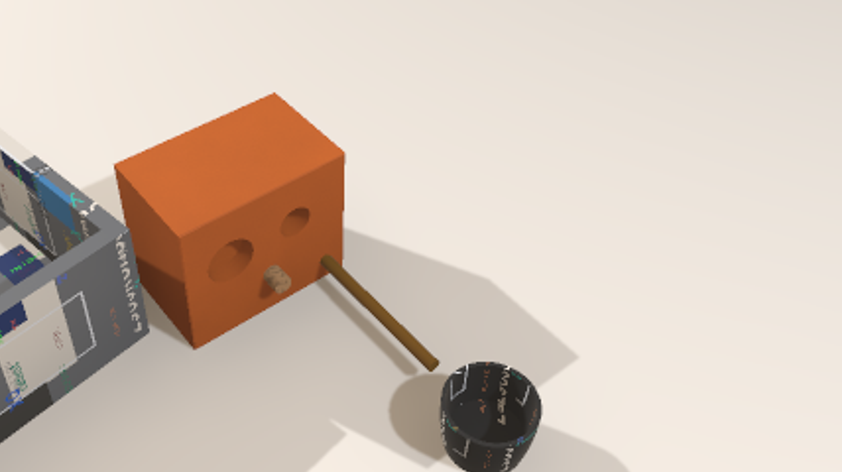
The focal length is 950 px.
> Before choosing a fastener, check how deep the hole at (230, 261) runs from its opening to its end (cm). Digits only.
0.7
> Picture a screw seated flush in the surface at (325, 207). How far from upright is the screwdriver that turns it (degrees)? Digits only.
90
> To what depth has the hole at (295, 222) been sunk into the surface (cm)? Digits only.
0.8
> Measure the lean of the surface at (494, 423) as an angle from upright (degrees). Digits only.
90
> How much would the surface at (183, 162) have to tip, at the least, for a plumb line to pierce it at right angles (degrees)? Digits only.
0
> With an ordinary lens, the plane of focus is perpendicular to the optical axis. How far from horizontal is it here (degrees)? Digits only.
44
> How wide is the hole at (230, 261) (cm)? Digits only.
1.8
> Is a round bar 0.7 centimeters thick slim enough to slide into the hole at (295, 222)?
Yep
